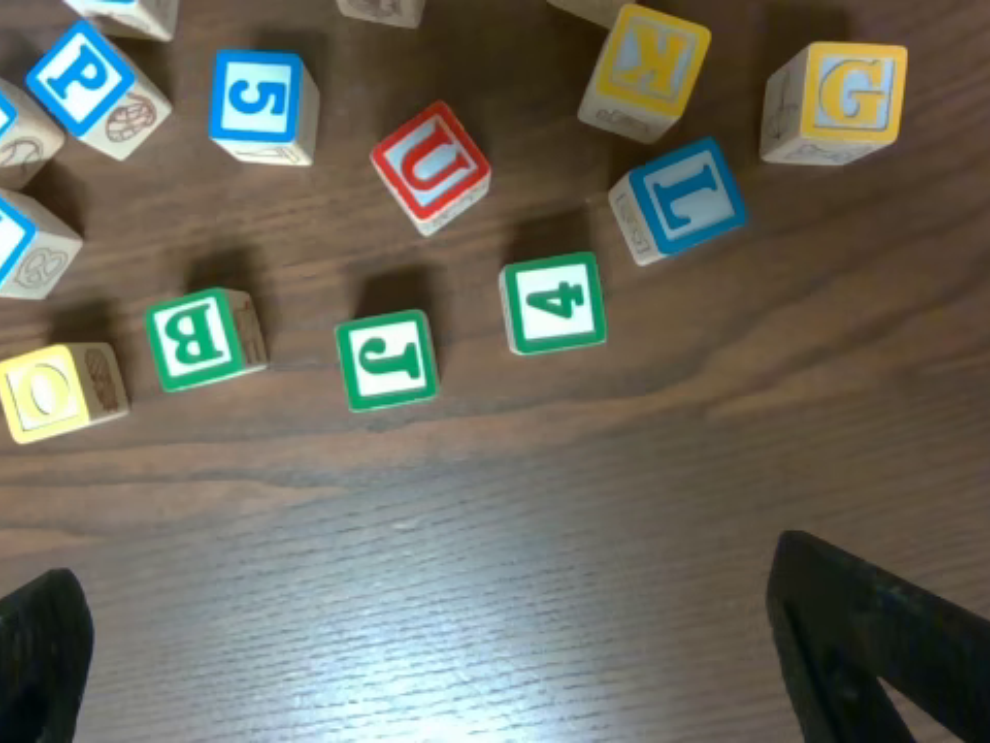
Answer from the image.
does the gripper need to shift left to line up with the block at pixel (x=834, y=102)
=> Nope.
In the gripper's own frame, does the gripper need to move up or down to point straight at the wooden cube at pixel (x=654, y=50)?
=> Up.
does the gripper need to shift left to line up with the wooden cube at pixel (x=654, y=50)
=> Nope.
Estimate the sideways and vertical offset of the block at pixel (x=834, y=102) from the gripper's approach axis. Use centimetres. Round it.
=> 13 centimetres to the right, then 6 centimetres up.
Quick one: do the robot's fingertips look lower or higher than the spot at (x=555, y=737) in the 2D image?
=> Higher.
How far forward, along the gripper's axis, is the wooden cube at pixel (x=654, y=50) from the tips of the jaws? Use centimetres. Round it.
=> Around 16 centimetres.
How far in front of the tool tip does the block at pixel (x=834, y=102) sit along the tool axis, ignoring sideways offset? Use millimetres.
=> Around 154 millimetres.
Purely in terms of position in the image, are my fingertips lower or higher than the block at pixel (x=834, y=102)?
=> Lower.
